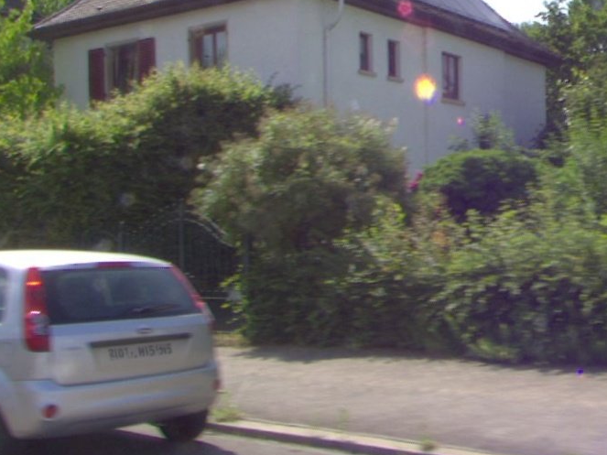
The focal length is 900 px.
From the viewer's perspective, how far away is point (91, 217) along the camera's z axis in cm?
1653

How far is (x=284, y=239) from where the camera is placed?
13498 millimetres

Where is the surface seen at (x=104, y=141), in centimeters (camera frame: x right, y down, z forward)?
(-332, -144, 1686)

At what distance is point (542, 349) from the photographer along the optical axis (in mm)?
9646

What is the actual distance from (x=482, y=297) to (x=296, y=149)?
3945mm

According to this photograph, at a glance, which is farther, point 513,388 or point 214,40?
point 214,40

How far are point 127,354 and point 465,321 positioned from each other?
5137mm

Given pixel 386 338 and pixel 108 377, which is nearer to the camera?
pixel 108 377

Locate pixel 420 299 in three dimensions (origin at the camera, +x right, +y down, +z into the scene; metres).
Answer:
(1.47, 0.87, 11.22)

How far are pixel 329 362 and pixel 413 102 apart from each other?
44.4ft

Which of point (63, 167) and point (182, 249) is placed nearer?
point (63, 167)

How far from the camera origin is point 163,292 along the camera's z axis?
7.48 metres

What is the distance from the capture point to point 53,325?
6.24 m

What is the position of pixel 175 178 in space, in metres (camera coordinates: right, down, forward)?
(-2.26, -0.87, 17.72)

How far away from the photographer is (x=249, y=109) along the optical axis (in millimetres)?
18962

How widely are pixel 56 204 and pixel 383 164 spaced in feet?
19.4

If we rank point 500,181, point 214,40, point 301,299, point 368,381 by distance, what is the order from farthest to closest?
point 214,40, point 500,181, point 301,299, point 368,381

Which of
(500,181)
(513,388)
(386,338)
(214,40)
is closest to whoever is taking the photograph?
(513,388)

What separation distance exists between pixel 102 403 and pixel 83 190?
10610mm

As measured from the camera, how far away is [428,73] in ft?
77.5

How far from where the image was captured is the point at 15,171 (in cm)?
1772

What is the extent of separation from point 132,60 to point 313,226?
43.7 feet

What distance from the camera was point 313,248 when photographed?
1417 centimetres
